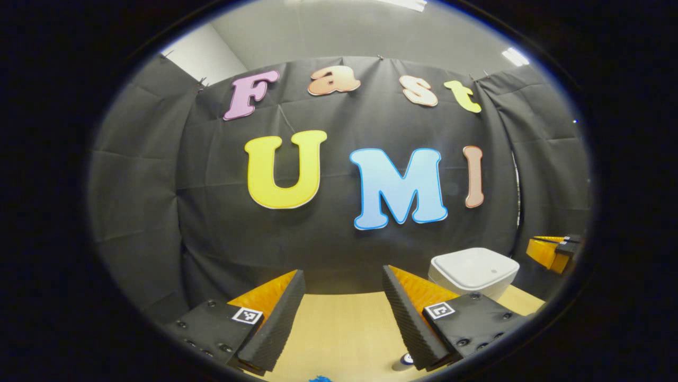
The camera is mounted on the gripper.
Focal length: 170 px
sensor-to-pixel (378, 217) distance (cm):
53
pixel (273, 138) distance to camera (cm):
54
measured depth of pixel (402, 293) (cm):
9
pixel (435, 293) distance to camera (cm):
8
pixel (253, 293) distance from viewpoint (cm):
8
distance camera to pixel (385, 190) (cm):
52
lens-to-pixel (463, 98) distance (cm):
50
d(pixel (402, 293), pixel (253, 293)) (cm):
10
